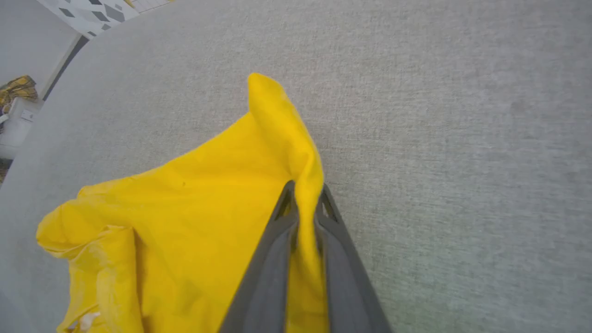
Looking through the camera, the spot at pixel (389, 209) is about 121 millimeters away.
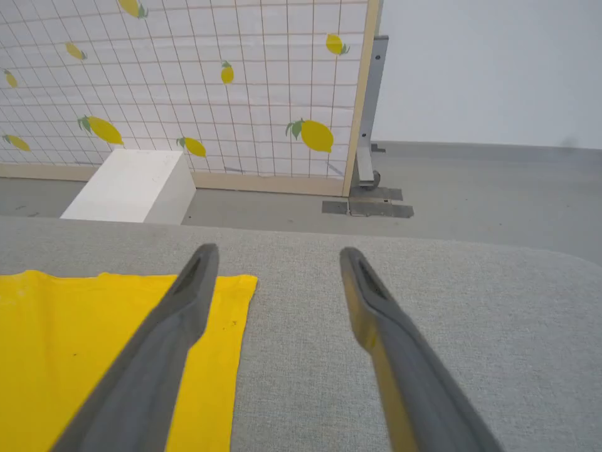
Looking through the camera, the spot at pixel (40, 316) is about 277 millimeters away.
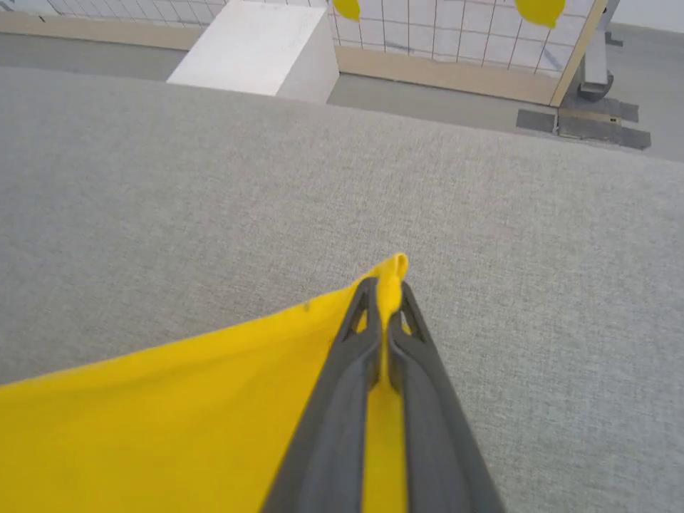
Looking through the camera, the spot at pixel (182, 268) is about 209 millimeters away.
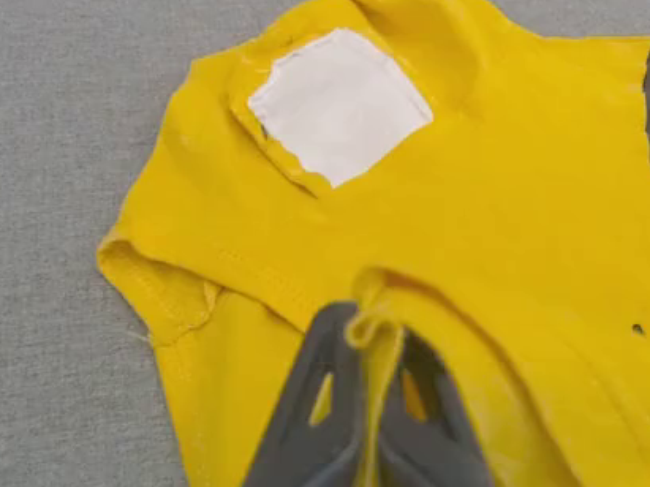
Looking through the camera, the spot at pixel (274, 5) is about 361 millimeters away.
